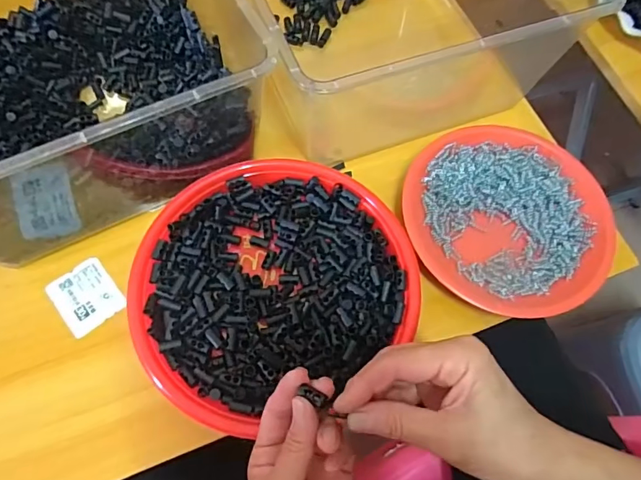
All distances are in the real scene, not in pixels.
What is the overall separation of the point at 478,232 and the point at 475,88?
16.3cm

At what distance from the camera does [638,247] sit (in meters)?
1.09

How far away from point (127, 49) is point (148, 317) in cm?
30.0

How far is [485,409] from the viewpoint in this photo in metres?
0.25

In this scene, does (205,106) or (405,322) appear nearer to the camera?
(405,322)

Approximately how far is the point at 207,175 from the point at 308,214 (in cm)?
10.2

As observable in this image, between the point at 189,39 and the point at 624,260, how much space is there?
19.57 inches

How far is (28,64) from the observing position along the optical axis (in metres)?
0.46

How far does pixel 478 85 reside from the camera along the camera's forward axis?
48.9 centimetres

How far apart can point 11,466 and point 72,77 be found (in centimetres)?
36.9

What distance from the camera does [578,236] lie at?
43.1 cm

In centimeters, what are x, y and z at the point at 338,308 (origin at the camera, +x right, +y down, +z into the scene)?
(1.5, 5.9, 39.2)

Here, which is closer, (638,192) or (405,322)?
(405,322)

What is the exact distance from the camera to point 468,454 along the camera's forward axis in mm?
246

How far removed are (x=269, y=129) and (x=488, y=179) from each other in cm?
22.8

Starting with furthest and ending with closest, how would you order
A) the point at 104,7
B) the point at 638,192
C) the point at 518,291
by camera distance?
the point at 638,192
the point at 104,7
the point at 518,291

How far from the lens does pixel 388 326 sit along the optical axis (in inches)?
15.25

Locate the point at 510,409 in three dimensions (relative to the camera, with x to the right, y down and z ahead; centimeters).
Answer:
(10.5, 9.4, 25.3)

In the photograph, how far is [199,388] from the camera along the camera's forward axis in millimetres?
359

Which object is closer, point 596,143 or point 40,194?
point 40,194

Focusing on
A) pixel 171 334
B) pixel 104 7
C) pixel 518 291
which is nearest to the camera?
pixel 171 334

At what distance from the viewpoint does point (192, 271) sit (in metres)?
0.40

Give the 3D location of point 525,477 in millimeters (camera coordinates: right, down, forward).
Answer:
(111, 129, 247)
